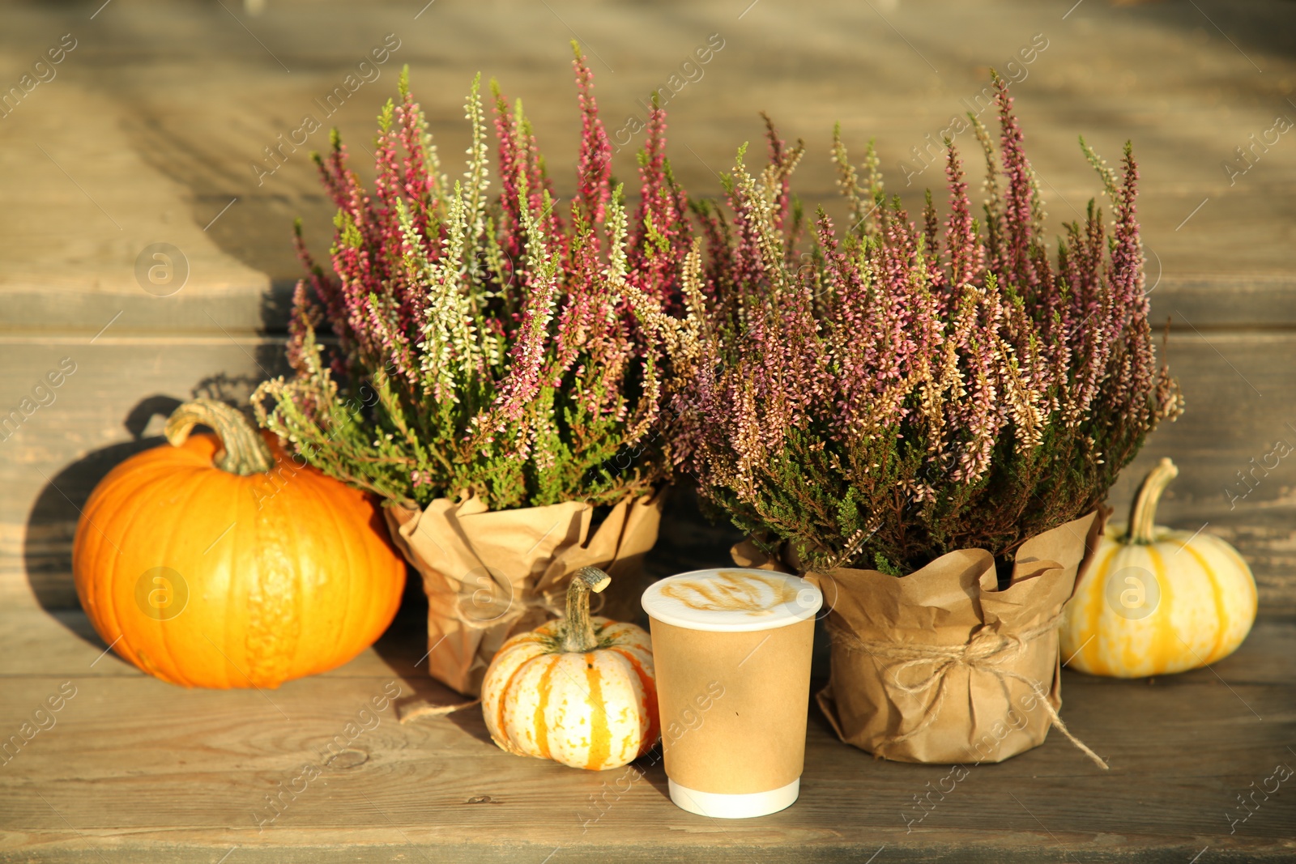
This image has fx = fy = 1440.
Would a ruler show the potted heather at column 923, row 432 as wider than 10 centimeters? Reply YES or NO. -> YES
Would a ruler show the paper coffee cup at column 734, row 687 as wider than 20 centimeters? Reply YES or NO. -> NO
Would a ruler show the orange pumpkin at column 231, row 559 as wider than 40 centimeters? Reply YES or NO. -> NO
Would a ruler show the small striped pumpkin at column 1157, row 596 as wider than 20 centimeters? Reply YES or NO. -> NO
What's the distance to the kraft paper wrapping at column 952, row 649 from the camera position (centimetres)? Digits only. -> 71.0
